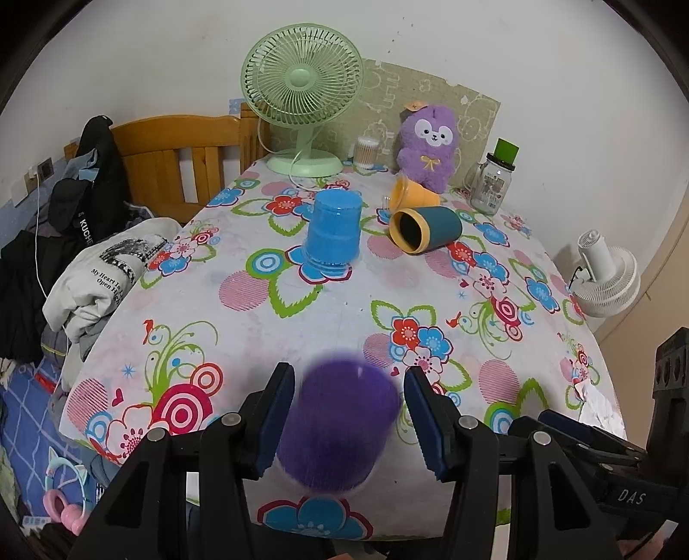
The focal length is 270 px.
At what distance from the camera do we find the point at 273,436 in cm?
8.1

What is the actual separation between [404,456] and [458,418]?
131 millimetres

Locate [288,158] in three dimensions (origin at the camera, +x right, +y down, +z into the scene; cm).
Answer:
(-12.9, -31.7, 52.0)

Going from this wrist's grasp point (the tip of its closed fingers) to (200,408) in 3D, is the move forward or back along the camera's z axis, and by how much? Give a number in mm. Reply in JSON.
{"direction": "forward", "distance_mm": 47}

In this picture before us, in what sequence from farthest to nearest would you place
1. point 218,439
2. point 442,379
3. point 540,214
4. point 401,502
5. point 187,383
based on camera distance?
point 540,214
point 442,379
point 187,383
point 401,502
point 218,439

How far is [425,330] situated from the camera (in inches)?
10.70

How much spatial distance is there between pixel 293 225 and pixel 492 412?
0.347 meters

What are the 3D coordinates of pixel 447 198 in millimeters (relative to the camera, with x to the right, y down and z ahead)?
(235, -236, 552)

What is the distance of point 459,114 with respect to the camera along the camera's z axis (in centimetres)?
49.7

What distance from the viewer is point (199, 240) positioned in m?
0.315

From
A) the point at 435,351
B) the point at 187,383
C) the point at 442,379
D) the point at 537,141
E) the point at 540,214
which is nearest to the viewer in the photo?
the point at 187,383

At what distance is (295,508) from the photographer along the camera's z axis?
0.458 ft

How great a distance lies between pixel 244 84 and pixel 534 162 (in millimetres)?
745

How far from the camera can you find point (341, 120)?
0.551m

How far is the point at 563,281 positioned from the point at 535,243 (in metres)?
0.130

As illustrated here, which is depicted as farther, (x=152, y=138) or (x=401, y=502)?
(x=152, y=138)

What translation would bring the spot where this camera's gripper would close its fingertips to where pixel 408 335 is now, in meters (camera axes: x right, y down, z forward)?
(0.064, 0.001, 0.134)

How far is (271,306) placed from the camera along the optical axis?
262 millimetres

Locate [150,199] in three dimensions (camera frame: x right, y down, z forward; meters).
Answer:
(-0.671, -0.347, 0.674)

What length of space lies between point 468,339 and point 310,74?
465mm

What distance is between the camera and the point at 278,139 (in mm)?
590

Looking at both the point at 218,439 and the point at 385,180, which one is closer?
the point at 218,439

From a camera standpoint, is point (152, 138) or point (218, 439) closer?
point (218, 439)

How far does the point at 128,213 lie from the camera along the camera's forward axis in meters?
0.651

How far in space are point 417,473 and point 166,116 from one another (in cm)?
93.0

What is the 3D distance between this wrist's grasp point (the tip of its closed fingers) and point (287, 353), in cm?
11.2

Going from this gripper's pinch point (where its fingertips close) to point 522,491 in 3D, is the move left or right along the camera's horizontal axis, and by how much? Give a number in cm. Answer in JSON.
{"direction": "right", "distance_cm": 5.3}
